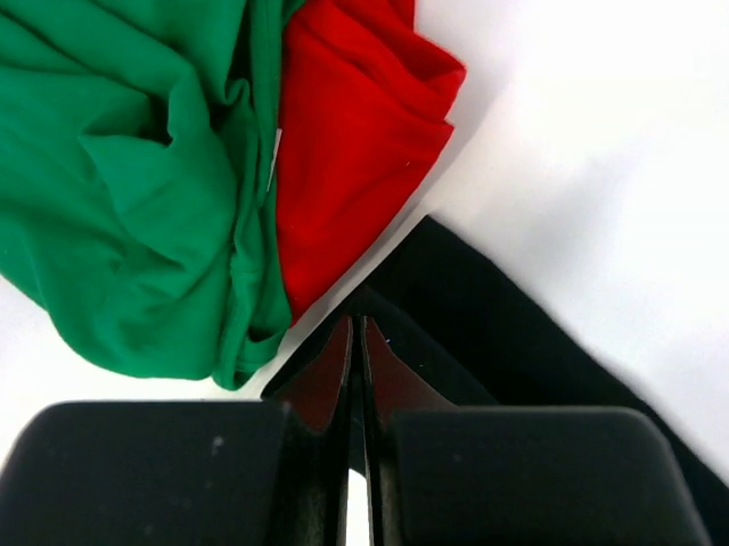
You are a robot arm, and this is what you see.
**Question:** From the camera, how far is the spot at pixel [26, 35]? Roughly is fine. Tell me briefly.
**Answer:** The depth is 182 millimeters.

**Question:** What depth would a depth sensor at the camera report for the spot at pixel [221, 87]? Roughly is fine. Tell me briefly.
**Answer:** Roughly 167 millimeters from the viewpoint.

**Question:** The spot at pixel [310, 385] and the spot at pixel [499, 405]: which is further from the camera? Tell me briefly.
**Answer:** The spot at pixel [499, 405] is farther.

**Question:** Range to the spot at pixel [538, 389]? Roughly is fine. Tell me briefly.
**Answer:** It's about 244 millimeters away.

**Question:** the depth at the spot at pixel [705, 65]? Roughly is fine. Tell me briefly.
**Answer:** It's 213 millimeters away.

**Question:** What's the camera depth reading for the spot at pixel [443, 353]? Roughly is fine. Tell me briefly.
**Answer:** 247 millimeters.

